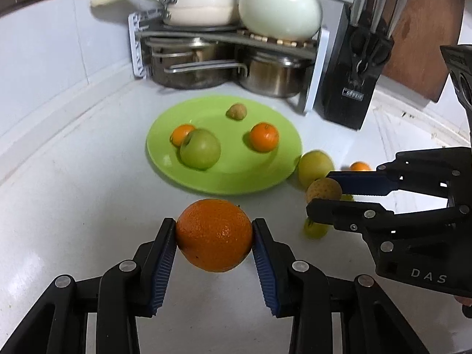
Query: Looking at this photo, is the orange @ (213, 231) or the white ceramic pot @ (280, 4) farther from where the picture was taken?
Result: The white ceramic pot.
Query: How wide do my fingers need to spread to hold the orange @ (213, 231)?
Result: 3.8 cm.
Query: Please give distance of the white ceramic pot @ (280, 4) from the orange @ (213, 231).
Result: 35.7 cm.
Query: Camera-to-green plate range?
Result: 29.2 cm.
